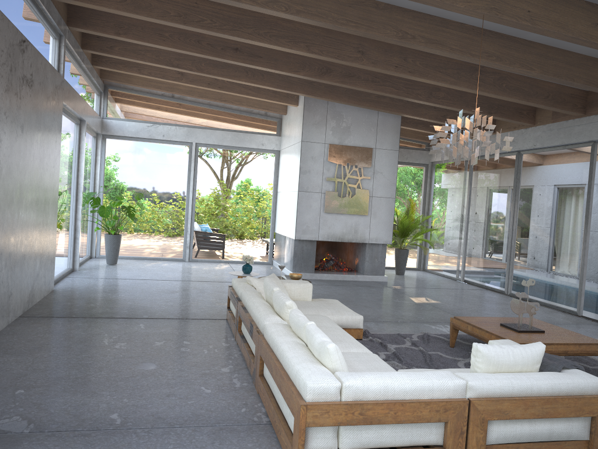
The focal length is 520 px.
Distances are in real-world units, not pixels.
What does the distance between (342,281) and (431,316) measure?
307 centimetres

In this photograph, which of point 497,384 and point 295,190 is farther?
point 295,190

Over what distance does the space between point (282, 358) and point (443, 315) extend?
15.6 ft

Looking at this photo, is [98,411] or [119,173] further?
[119,173]

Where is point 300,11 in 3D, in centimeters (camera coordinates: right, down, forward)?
(2, -236, 574)

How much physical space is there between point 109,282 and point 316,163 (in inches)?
173

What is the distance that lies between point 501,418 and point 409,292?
254 inches

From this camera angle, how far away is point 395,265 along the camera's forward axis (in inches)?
469

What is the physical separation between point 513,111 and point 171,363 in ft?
24.3

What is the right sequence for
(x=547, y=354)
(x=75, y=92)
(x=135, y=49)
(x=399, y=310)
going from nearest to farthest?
(x=547, y=354), (x=399, y=310), (x=75, y=92), (x=135, y=49)

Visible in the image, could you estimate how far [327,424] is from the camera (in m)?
2.72

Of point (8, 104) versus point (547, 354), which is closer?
point (547, 354)

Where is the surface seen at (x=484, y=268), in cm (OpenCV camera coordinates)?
(383, 90, 1071)

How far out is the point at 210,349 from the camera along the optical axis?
501 centimetres

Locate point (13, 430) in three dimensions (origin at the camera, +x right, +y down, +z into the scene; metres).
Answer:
(-1.70, 1.22, 3.08)

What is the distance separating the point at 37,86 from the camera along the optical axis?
19.6 ft

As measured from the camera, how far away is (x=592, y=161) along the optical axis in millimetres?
8070

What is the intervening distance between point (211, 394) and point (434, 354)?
8.28ft

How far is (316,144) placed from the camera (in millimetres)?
10117

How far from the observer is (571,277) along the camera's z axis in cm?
837

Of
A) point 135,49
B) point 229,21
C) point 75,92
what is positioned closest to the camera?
point 229,21

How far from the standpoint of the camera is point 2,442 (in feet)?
9.58

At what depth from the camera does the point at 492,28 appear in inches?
246
